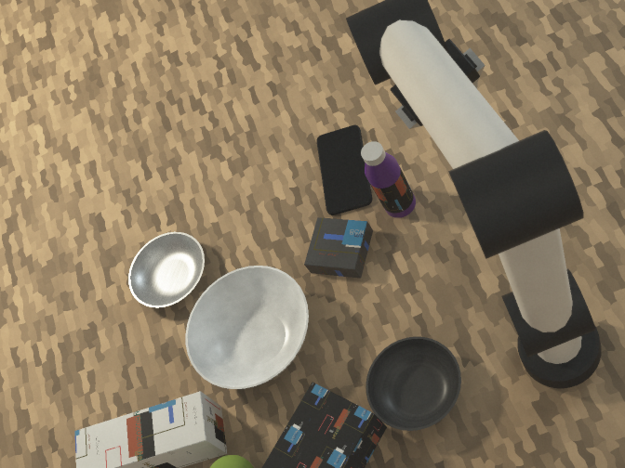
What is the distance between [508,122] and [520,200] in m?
0.687

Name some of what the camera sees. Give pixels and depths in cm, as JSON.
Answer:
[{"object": "bowl", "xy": [413, 383], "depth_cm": 123.7}, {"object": "box", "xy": [155, 436], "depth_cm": 125.8}, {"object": "phone", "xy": [343, 170], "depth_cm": 142.6}]

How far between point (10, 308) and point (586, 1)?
39.77 inches

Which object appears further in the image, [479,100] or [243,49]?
[243,49]

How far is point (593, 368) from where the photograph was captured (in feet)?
3.785

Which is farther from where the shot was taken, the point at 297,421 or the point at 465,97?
the point at 297,421

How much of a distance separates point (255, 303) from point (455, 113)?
0.629 meters

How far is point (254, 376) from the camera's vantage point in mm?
1311

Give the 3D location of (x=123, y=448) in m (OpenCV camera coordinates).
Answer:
(-0.248, 0.281, 1.267)

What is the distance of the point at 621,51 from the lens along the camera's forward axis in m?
1.367

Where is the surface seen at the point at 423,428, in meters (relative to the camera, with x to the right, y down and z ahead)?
(0.137, 0.240, 1.176)

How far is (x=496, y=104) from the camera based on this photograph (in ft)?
4.587

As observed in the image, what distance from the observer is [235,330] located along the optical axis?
1.366 m

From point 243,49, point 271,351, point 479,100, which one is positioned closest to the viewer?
point 479,100

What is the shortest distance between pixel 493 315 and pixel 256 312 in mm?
339

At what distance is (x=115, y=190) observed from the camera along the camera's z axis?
1.572 meters

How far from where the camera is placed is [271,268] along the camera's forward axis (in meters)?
1.335

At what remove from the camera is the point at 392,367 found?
1250 mm
